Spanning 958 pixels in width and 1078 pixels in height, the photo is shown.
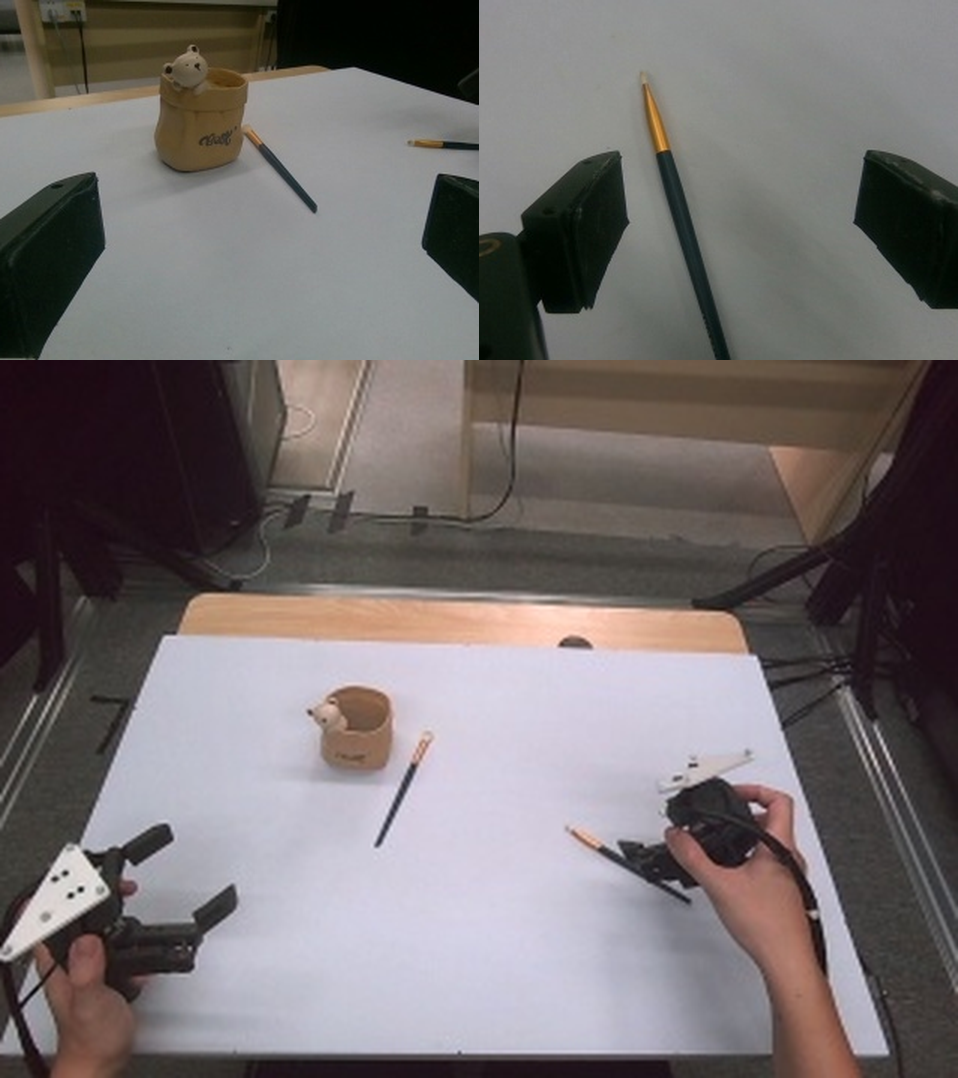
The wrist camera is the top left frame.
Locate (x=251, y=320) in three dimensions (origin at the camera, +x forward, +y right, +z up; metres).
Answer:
(0.177, 0.007, -0.076)

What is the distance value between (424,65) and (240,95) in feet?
3.539

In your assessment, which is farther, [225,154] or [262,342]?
[225,154]

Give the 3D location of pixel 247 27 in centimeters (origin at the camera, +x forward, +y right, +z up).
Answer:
(181.2, 4.5, 85.3)

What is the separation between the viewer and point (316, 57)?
57.87 inches

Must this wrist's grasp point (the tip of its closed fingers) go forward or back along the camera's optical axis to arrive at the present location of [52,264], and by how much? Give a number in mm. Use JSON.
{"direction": "back", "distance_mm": 45}

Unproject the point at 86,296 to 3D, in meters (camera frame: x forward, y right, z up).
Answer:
(0.177, -0.086, -0.065)

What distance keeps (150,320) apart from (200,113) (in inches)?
6.31

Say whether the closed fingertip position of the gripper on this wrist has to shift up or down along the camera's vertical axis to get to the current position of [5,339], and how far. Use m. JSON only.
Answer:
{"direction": "down", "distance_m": 0.023}

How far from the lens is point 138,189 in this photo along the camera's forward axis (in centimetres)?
26.2

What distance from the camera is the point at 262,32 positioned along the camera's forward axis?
185.0 cm

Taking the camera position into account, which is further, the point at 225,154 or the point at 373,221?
the point at 225,154

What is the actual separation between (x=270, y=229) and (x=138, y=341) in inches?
4.64

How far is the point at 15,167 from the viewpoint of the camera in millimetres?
272

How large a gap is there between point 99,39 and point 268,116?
4.313 feet

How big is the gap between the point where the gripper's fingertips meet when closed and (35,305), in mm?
72

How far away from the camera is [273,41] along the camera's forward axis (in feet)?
6.248

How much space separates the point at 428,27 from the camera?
3.508 feet

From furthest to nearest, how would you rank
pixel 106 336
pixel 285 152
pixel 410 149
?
pixel 410 149, pixel 285 152, pixel 106 336

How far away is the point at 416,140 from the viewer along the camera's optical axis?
396 mm

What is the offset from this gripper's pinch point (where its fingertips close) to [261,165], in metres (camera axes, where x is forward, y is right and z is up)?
(0.204, 0.014, 0.020)

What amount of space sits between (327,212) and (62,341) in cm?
20.0

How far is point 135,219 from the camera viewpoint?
0.232 meters

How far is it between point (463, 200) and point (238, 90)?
215mm

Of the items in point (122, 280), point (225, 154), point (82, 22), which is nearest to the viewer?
point (122, 280)

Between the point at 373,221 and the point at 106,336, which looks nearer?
the point at 106,336

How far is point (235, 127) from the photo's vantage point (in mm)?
291
